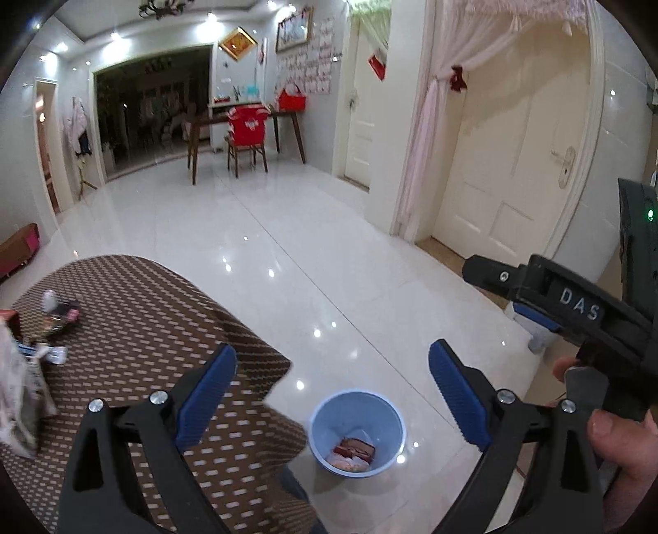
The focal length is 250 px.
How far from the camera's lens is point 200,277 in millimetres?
1307

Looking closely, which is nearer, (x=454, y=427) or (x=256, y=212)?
(x=454, y=427)

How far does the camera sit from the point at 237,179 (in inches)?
101.15

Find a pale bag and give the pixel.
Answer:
(20, 395)

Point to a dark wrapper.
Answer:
(62, 316)

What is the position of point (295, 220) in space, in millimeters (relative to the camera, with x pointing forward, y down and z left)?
(1883, -414, 268)

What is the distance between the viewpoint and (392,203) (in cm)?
167.8

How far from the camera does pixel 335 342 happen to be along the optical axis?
107.5cm

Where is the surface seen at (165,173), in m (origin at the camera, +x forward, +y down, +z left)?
(2.852, -1.463, 2.386)

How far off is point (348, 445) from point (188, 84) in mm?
5562

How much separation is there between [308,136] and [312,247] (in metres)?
2.041

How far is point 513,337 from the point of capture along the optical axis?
3.731 ft

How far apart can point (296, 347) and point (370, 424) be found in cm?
47.5

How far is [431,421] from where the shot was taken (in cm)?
80.1

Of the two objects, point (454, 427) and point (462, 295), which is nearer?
point (454, 427)

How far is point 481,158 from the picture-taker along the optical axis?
1.293 metres

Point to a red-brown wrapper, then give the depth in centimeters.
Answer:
[355,447], 66.0 centimeters

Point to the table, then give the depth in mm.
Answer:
[156, 327], 204 mm

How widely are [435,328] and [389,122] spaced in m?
1.298

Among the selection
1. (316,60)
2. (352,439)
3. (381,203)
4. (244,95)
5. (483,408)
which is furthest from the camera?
(244,95)

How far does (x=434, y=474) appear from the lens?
62.9 centimetres

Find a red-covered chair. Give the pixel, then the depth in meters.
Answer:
(246,131), 2.313 meters
